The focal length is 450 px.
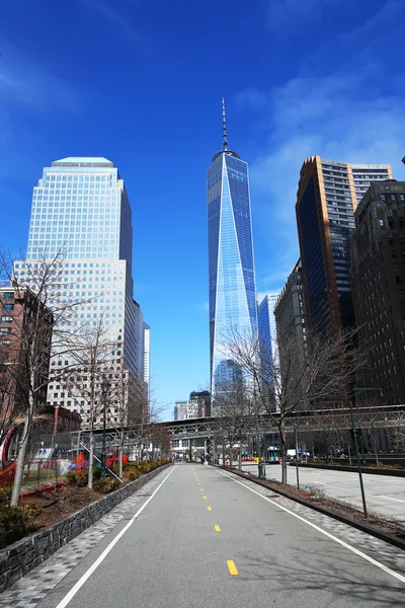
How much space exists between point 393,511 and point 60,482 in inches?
626

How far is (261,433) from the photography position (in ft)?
254

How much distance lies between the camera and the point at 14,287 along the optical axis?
593 inches

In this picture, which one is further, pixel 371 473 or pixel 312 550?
pixel 371 473

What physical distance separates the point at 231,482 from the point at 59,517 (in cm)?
2405

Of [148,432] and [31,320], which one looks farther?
[148,432]

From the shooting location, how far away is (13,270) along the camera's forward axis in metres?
14.8

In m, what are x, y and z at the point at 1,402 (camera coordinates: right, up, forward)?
(-13.78, -6.77, 31.12)

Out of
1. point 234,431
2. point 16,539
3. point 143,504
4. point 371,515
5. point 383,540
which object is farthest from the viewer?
point 234,431

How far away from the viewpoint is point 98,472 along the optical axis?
86.3 ft

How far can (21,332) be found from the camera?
15.5m

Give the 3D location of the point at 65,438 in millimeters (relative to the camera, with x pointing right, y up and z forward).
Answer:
(-17652, -17261, 58406)

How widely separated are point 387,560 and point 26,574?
284 inches

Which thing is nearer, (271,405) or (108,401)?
(108,401)

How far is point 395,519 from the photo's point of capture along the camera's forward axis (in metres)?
14.8

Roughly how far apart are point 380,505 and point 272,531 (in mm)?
9240

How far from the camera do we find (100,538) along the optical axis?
12320 mm

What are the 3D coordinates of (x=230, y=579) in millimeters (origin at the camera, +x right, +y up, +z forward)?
(498, -4920, 8125)

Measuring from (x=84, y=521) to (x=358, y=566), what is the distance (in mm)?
8371

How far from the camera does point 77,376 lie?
25969 millimetres

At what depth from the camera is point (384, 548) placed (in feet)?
34.3

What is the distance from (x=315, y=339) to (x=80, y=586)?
26.9 metres

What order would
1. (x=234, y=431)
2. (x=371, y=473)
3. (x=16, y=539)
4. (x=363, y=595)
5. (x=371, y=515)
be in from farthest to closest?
(x=234, y=431), (x=371, y=473), (x=371, y=515), (x=16, y=539), (x=363, y=595)
